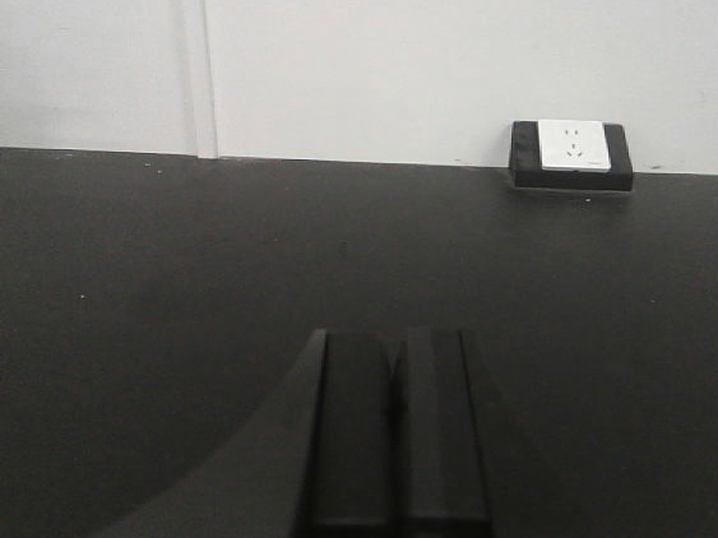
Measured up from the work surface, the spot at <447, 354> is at 0.19 metres.
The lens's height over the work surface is 0.26 metres.
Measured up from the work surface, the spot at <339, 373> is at 0.19 metres.
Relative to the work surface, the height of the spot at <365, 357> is 0.19 metres.
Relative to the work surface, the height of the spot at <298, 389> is 0.19 metres.
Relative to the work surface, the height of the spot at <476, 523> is 0.20 metres.
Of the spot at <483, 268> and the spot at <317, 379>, the spot at <483, 268> is lower.
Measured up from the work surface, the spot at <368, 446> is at 0.19 metres.
